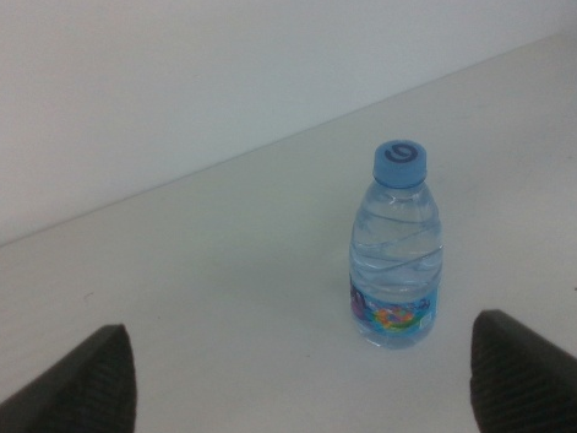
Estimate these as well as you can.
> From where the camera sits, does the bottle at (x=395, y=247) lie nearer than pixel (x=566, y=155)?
Yes.
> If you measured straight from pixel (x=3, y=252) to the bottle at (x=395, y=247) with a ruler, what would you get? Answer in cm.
40.5 cm.
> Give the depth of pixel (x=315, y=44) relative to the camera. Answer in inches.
23.9 in.
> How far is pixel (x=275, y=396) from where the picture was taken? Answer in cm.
39.6 cm.
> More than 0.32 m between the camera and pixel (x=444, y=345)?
Yes.
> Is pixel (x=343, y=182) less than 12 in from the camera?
No.
